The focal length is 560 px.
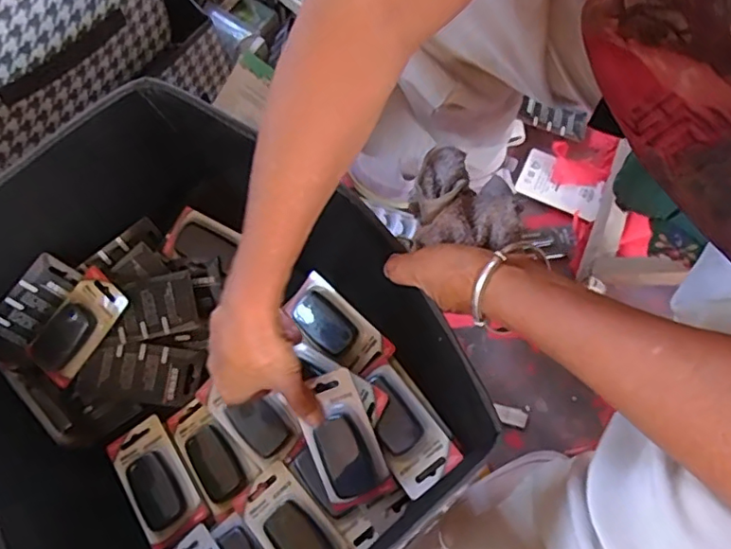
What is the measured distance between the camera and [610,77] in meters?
0.277

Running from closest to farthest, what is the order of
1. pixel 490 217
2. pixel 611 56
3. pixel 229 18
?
1. pixel 611 56
2. pixel 490 217
3. pixel 229 18

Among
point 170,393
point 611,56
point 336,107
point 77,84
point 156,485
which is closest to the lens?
point 611,56

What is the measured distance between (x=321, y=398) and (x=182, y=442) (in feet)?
0.521

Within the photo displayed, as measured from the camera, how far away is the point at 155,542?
0.493 m

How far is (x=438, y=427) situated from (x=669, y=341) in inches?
9.59

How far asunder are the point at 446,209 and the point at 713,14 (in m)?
0.196

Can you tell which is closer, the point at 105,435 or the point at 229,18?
the point at 105,435

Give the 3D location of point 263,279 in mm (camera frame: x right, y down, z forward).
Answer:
(-64, 3, 352)

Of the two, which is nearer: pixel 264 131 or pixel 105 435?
pixel 264 131

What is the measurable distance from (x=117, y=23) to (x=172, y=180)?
17.7cm

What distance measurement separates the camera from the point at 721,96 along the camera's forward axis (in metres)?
0.237

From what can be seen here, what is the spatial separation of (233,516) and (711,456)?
1.290ft

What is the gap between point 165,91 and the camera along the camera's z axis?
44.7cm

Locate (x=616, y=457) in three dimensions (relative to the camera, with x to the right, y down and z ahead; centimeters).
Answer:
(14.7, 10.7, 32.8)

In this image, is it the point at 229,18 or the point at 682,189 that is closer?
the point at 682,189

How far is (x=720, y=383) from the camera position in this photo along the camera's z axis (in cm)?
23.7

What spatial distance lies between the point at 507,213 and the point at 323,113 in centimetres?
13.5

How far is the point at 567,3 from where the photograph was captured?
14.97 inches

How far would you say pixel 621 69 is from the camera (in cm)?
26.9

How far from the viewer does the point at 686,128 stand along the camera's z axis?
25.9 cm

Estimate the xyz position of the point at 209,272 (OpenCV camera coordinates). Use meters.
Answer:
(-0.153, -0.002, 0.549)

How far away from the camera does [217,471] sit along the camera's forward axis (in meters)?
0.484
